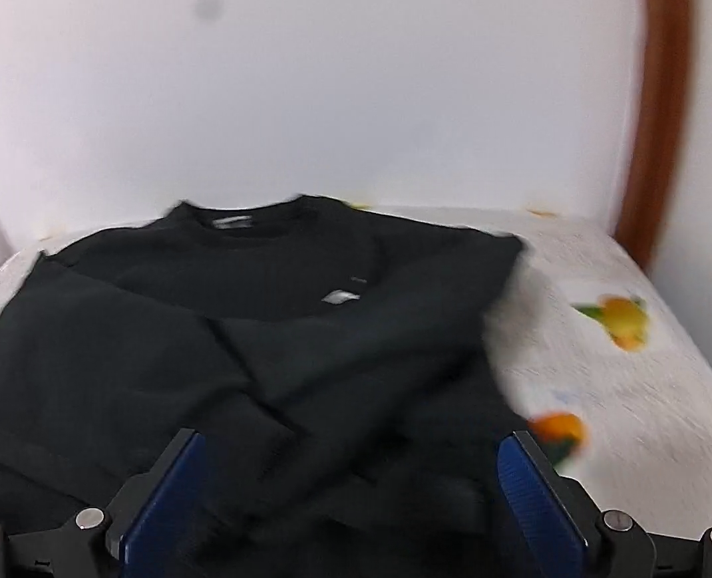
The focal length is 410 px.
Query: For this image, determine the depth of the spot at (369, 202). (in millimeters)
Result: about 531 millimetres
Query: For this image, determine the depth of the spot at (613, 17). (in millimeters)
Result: about 365 millimetres
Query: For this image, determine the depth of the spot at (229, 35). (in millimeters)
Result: about 412 millimetres
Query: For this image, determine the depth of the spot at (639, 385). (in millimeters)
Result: about 267 millimetres
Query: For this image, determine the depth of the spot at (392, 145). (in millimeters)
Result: about 490 millimetres
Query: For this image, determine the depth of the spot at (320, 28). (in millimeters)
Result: about 410 millimetres
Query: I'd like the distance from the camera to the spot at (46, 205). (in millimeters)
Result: about 523 millimetres
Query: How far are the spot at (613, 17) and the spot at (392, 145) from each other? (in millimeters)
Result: about 359 millimetres
